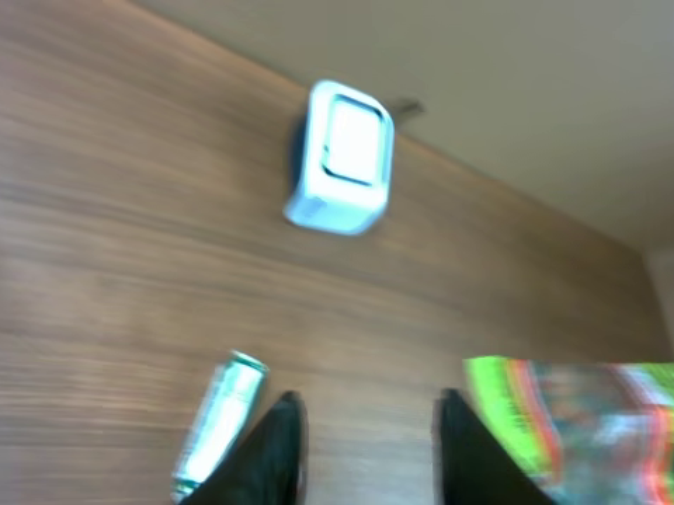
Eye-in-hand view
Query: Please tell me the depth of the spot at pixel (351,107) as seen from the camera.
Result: 440 mm
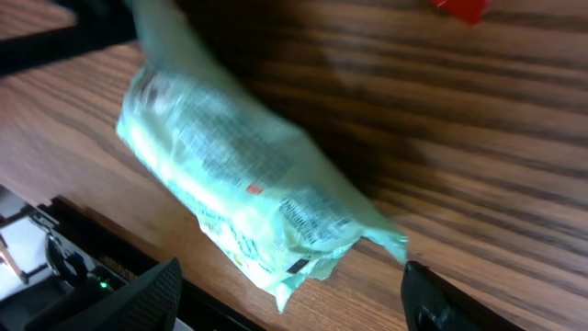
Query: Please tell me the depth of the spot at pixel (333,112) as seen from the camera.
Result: 109 mm
